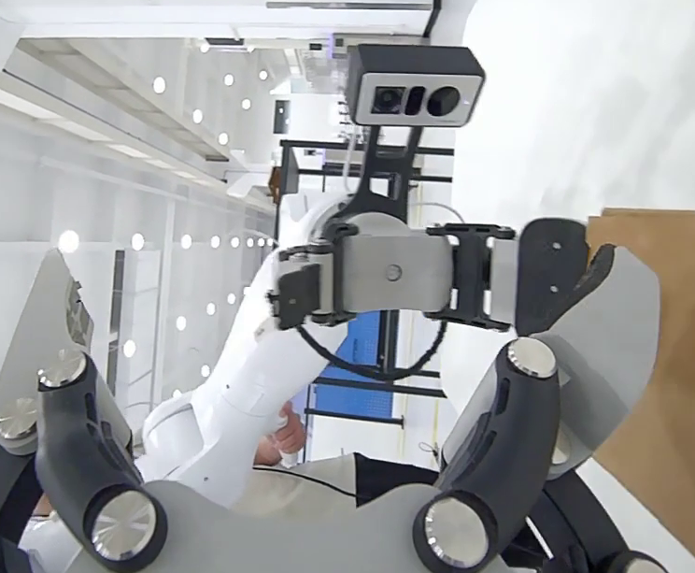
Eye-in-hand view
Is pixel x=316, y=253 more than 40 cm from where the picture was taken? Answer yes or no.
no
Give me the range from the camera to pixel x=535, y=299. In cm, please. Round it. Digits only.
20
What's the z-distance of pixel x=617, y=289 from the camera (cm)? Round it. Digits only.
8
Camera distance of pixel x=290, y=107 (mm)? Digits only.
5223
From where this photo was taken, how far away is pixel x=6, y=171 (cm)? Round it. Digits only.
368
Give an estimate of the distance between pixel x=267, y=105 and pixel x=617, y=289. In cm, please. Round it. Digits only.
587
